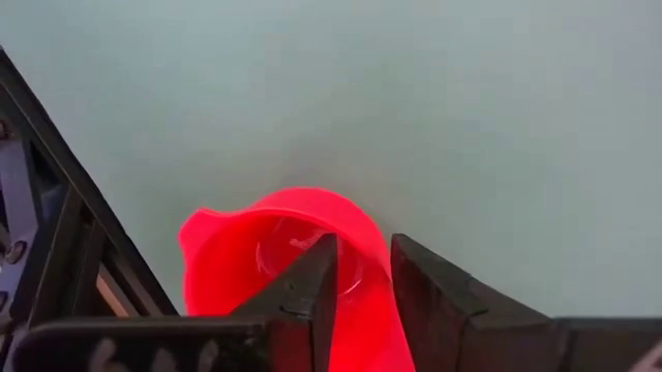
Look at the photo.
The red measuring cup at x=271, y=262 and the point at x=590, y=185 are 0.144 m apart.
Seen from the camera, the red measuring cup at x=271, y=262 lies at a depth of 0.164 m.
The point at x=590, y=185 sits 0.136 m from the camera.
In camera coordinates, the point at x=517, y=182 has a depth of 0.141 m.
